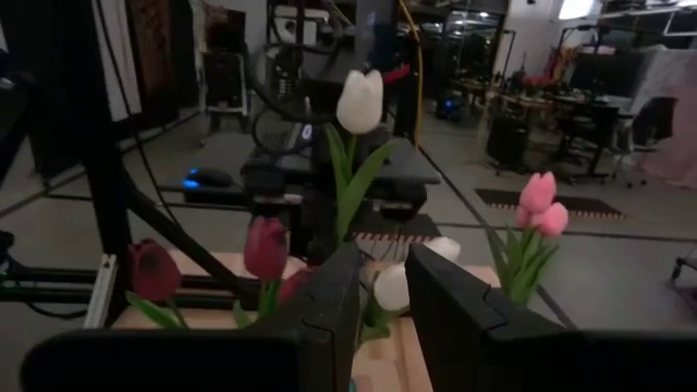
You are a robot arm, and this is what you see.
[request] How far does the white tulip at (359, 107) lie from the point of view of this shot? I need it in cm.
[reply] 30.1 cm
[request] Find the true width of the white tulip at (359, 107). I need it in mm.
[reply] 39 mm
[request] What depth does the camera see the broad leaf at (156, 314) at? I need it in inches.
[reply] 11.3 in
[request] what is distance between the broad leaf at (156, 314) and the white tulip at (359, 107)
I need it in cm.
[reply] 24.1 cm
